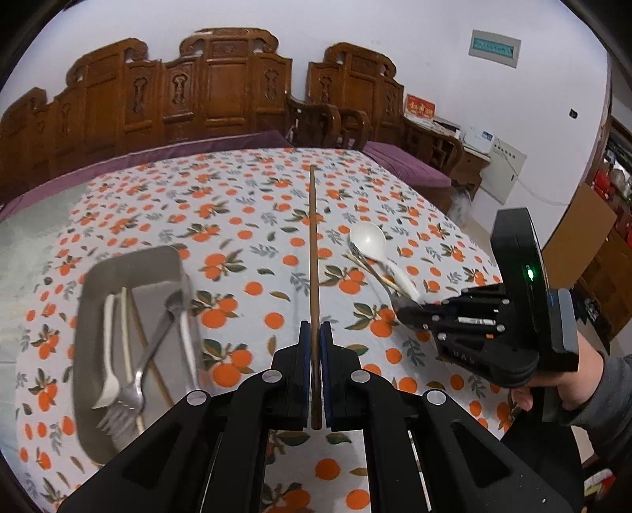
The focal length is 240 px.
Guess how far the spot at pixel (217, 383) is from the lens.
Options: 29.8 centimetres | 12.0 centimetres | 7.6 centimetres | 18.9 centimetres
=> 18.9 centimetres
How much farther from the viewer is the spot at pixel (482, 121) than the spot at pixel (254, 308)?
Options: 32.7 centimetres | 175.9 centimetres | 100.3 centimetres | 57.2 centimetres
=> 100.3 centimetres
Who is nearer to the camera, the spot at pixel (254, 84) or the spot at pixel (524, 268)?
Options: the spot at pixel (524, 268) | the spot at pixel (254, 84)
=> the spot at pixel (524, 268)
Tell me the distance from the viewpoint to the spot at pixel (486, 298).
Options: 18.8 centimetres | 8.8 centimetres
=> 18.8 centimetres
